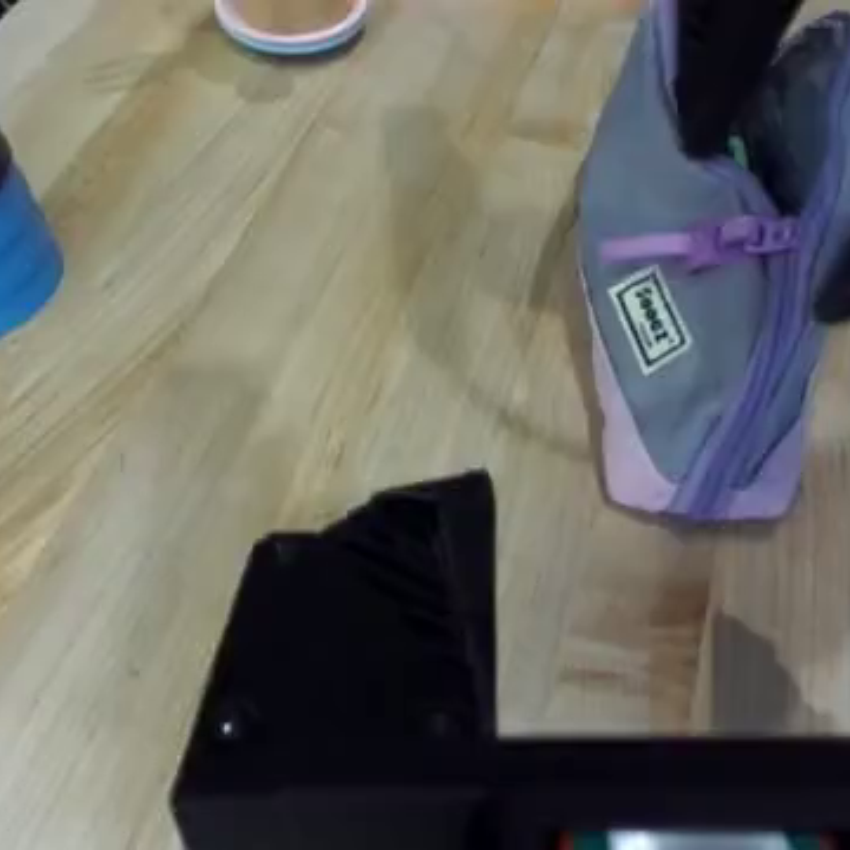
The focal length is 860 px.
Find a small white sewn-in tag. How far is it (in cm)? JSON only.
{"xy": [657, 334], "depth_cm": 30.9}
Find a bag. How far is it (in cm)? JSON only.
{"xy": [716, 234], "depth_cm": 29.4}
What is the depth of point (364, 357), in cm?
35.2
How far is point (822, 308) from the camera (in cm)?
24.0
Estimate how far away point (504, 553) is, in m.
0.312
